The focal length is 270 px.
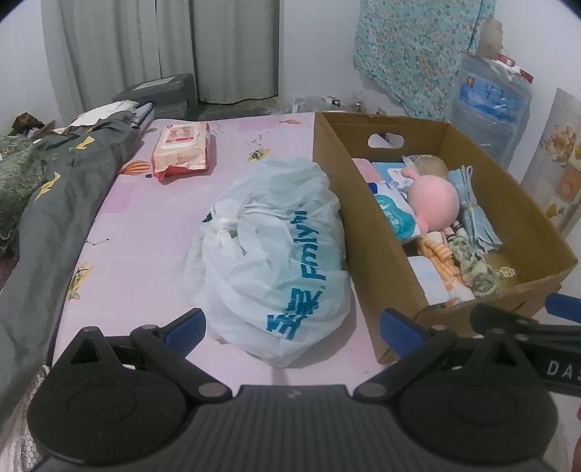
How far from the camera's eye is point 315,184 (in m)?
0.29

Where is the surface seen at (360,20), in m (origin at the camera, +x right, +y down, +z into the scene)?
(0.486, -1.669, 1.408)

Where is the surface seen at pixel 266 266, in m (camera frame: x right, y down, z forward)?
(-0.022, 0.014, 0.220)

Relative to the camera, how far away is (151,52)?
1626 millimetres

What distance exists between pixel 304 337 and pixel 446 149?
488mm

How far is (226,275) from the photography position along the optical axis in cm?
22.2

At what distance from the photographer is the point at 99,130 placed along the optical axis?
517mm

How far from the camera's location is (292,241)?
0.796 ft

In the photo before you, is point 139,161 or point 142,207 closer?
point 142,207

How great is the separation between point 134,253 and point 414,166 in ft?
1.68

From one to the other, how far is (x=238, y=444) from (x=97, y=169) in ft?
1.90

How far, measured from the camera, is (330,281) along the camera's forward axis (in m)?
0.23

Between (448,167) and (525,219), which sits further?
(448,167)

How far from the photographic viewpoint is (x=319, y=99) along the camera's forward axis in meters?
1.89

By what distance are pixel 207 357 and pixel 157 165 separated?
368mm

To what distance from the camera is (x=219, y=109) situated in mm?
2086

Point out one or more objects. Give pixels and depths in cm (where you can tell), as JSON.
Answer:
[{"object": "flowered cloth", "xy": [418, 47], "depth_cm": 102.9}, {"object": "dark grey blanket", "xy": [55, 203]}, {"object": "pink wipes pack", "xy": [182, 149], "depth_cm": 46.6}, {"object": "cardboard box", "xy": [367, 225], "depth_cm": 26.4}, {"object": "white plastic bag", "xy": [276, 254], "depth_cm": 22.6}, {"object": "pink plush doll", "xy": [434, 205], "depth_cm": 33.9}]
